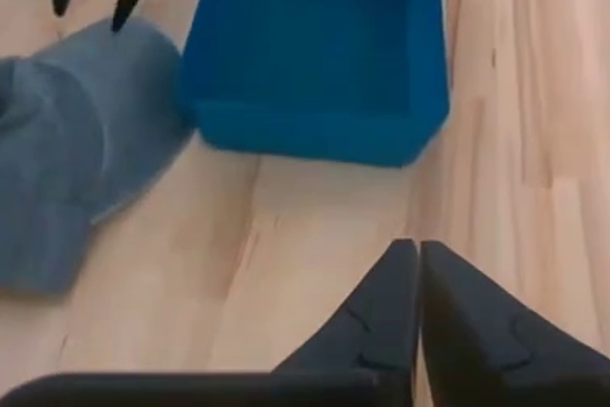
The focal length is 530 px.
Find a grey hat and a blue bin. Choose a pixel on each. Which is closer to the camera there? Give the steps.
Grey hat: pixel (17, 145), depth ≈ 31.1 cm
Blue bin: pixel (315, 77), depth ≈ 45.4 cm
Depths: 31.1 < 45.4
Closer to the camera: grey hat
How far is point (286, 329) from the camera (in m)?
0.342
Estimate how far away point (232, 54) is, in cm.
45.5
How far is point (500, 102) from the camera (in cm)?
47.3
